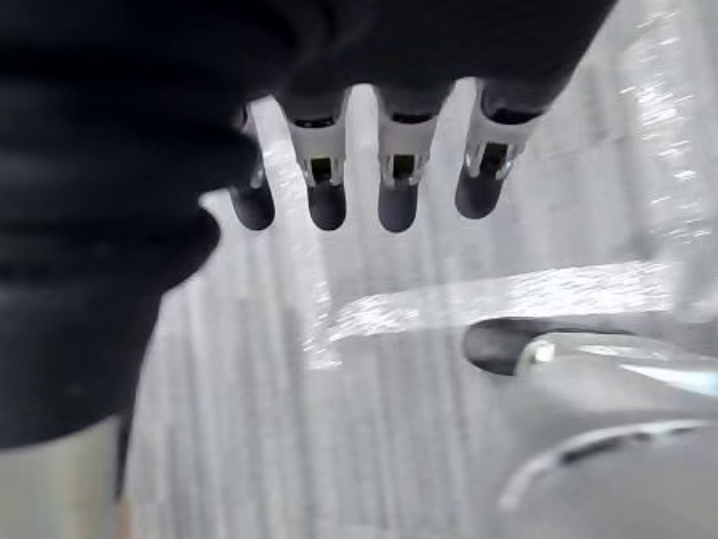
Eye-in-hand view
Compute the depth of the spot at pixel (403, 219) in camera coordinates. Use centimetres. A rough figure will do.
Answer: It's about 20 centimetres away.
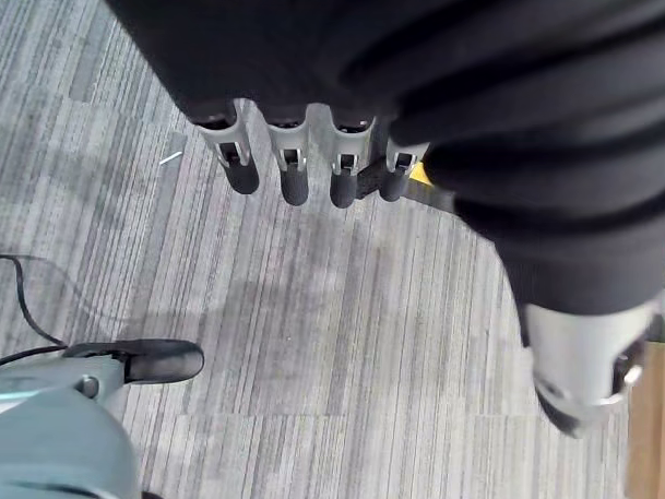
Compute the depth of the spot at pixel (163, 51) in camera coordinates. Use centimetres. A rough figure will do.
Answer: It's about 7 centimetres away.
